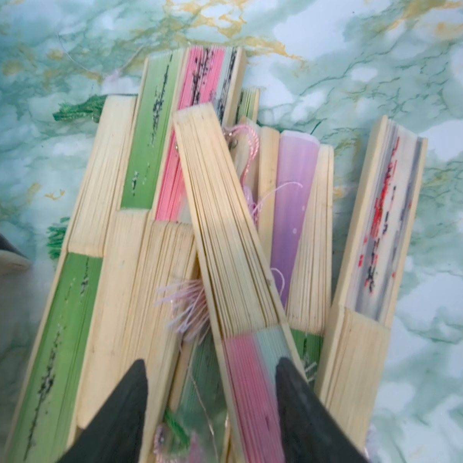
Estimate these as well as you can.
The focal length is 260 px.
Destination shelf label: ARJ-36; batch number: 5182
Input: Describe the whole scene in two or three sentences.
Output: Several folded fans with pale wooden ribs lie in a loose pile on a marble-patterned surface in green, white and gold. Their folded edges show green, pink, purple and white, some with dark or red markings, and a few thin tassels are visible. Two dark gripper fingers reach in from the bottom of the view.
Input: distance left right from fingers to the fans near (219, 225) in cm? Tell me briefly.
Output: Estimate: 0.8 cm right.
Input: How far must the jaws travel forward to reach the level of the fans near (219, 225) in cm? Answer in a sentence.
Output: The fans near (219, 225) are 5.4 cm ahead.
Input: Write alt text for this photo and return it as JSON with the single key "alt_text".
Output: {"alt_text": "Dark gripper fingers near a pile of colorful folded fans on a marble-patterned surface"}
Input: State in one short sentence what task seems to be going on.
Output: A gripper seems to be about to pick up a folded fan from a pile.
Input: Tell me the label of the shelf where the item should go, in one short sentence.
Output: The item should go to the shelf labeled ARJ-36.
